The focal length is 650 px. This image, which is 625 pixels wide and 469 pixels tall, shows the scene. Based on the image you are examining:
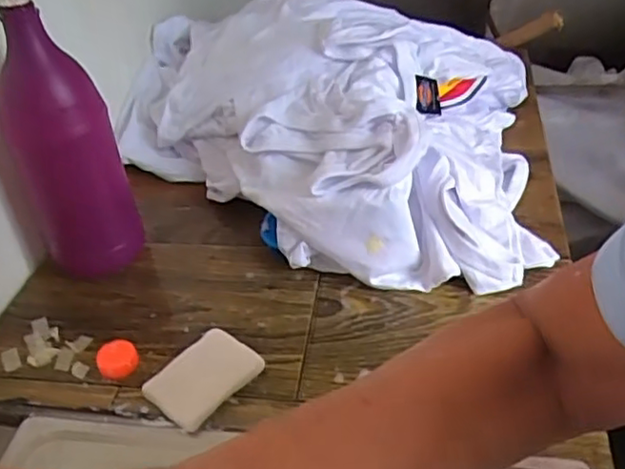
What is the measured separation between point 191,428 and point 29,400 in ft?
0.440

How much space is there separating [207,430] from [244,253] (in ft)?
0.644

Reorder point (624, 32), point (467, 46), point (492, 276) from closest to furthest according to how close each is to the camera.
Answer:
point (492, 276) → point (467, 46) → point (624, 32)

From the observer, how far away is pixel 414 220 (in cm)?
56.6

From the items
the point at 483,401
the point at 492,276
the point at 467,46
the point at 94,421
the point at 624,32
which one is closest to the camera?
the point at 483,401

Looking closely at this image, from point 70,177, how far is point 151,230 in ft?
0.397

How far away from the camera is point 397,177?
0.540 metres

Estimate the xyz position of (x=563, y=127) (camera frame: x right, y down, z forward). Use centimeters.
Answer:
(44.7, -19.1, 115.6)

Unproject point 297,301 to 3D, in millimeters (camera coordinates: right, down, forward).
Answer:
(-13, 58, 564)

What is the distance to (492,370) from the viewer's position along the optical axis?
30.7 centimetres

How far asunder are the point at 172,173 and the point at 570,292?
1.701ft

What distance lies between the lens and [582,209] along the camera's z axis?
1.174 meters

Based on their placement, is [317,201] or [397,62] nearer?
[317,201]

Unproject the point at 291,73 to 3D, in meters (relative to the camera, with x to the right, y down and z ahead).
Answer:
(-0.022, -0.162, 0.654)

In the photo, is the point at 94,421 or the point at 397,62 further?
the point at 397,62

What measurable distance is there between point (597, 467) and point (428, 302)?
0.603ft

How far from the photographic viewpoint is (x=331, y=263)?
577 millimetres

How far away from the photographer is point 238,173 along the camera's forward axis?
64.7cm

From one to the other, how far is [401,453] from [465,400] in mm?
39

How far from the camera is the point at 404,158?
54.2cm

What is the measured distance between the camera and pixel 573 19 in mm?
1237

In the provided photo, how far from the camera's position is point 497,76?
27.90 inches

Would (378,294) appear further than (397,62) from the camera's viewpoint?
No
